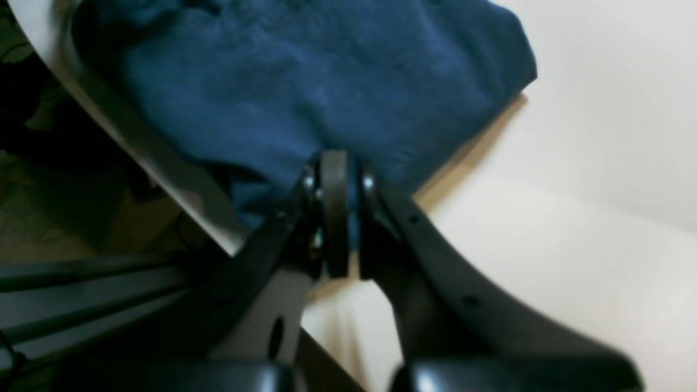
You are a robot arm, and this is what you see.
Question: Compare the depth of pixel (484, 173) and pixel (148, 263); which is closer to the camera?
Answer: pixel (484, 173)

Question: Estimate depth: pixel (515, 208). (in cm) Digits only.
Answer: 19.4

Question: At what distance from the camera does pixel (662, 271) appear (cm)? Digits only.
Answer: 19.2

